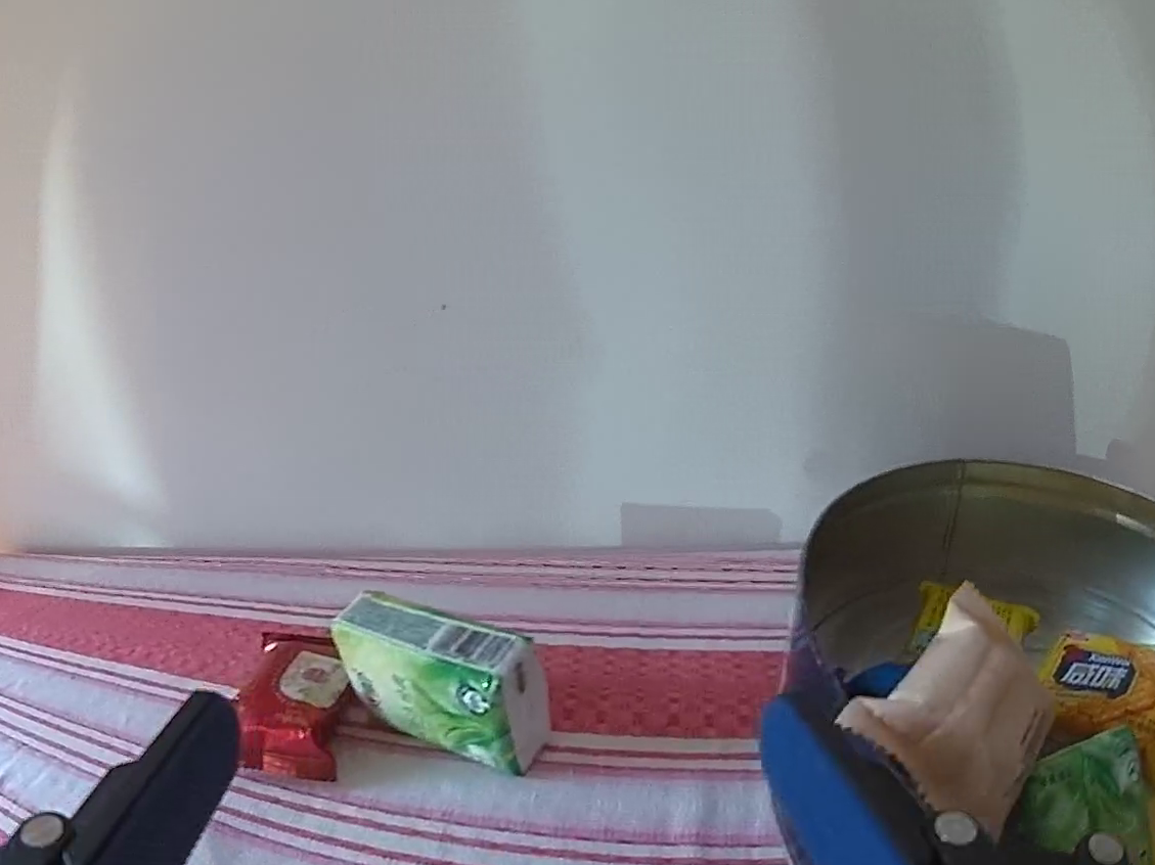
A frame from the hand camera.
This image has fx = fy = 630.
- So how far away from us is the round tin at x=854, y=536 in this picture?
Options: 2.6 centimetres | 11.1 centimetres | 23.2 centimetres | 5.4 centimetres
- 23.2 centimetres
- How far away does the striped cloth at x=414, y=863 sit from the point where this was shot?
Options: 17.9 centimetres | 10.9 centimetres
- 17.9 centimetres
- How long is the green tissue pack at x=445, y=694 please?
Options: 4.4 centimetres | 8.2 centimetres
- 8.2 centimetres
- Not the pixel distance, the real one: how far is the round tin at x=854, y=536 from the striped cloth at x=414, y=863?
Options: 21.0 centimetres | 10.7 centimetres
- 21.0 centimetres
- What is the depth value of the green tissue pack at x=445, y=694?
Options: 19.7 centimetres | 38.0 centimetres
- 19.7 centimetres
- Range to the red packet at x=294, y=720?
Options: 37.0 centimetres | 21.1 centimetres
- 21.1 centimetres
